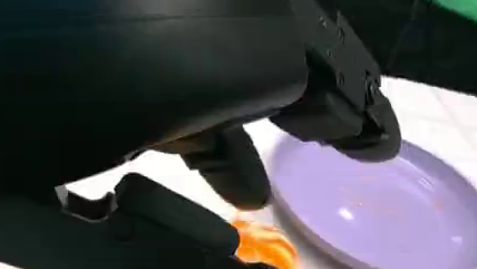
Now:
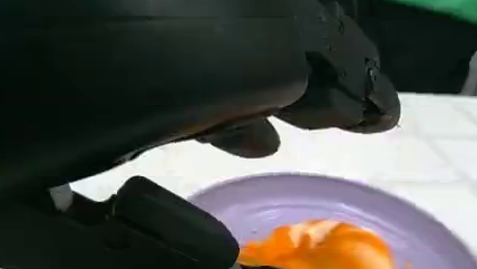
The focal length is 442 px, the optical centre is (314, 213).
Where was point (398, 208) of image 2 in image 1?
[435, 166]
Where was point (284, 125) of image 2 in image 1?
hidden
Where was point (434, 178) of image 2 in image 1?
[461, 156]
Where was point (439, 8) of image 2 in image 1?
out of view
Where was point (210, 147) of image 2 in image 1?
hidden
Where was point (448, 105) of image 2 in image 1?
out of view
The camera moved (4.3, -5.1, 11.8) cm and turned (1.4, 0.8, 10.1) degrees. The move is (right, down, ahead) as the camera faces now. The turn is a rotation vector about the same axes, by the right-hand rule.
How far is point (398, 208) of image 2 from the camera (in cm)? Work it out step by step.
In image 1: (435, 166)
Lens distortion: small
Without the rotation = (435, 166) rotated by (-1.4, -0.8, -10.1) degrees = (419, 157)
Disparity in y = 157 − 208 = -51 px
Pixels from centre = 157 − 213 = -56 px
Depth = (focal length × move down − pixels from centre × move ahead) / disparity = (442 × (-5.1) − (-56) × 11.8) / (-51) = (-2254.2 − (-660.8)) / (-51) = -1593.4 / (-51) = 31.2 cm
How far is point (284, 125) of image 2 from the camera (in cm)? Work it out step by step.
In image 1: hidden, so can't triangulate
Estimated depth ≈ 44.1 cm
